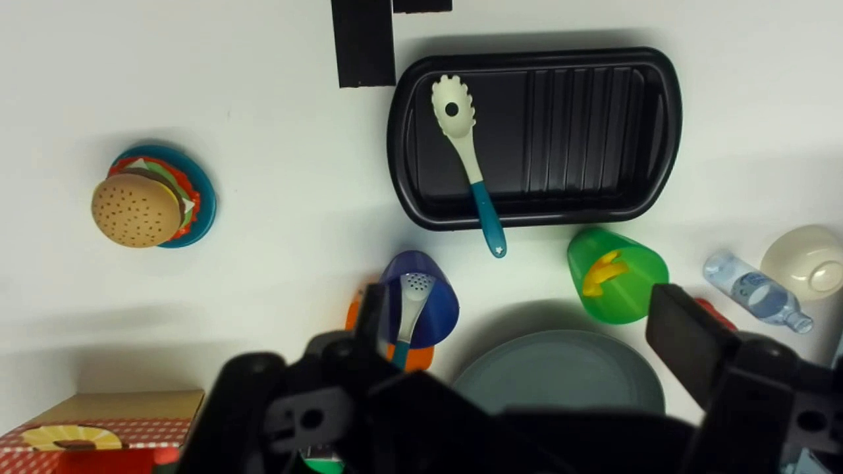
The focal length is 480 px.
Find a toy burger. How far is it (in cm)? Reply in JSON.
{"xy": [153, 203], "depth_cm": 39.2}
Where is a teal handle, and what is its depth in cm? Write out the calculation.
Pixel: (490, 222)
Edges: (476, 182), (501, 257)
Span in the image = √((501 − 476)² + (257 − 182)²) = 79 px
Real span ≈ 7.3 cm
Distance = focal length × real span / span in the image = 480 × 7.3 / 79 = 44.4 cm
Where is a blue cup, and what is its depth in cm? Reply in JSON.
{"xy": [411, 262], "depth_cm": 43.6}
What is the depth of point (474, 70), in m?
0.405
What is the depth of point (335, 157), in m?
0.447
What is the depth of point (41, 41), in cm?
40.2
